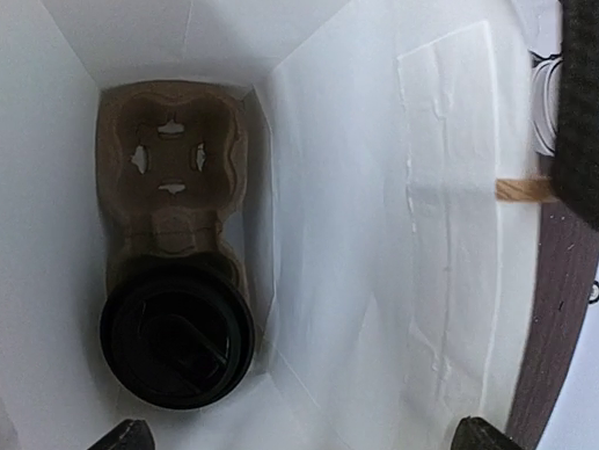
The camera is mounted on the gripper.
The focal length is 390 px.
**What lateral offset separates the takeout coffee at <177, 339> from the gripper's fingertips (cm)? Count right as positive.**
-6.6

**How far does the hand need to go straight ahead to be even with the takeout coffee at <177, 339> (cm)?**
9.9

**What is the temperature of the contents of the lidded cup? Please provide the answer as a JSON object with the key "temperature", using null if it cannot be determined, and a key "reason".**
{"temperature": null, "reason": "The temperature cannot be determined from a photograph."}

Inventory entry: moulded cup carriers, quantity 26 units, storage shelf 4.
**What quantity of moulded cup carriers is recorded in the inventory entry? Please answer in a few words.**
26 units

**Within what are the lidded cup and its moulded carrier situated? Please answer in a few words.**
Inside a white bag

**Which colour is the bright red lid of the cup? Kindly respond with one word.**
Black

